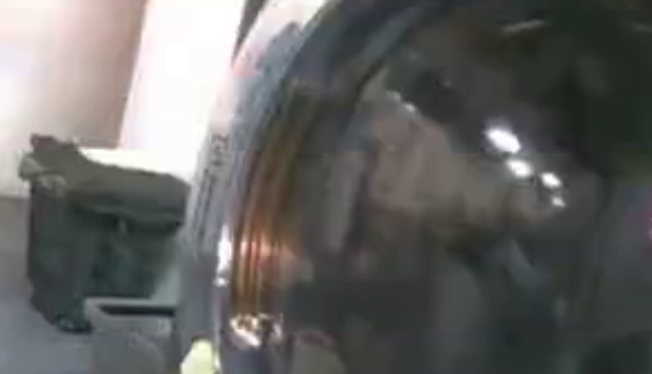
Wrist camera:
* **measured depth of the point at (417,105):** 0.526 m
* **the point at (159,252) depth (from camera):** 1.844 m
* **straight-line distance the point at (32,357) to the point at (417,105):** 1.337 m
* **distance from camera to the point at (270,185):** 0.560 m
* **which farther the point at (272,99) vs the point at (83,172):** The point at (83,172)
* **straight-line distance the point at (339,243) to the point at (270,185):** 0.068 m
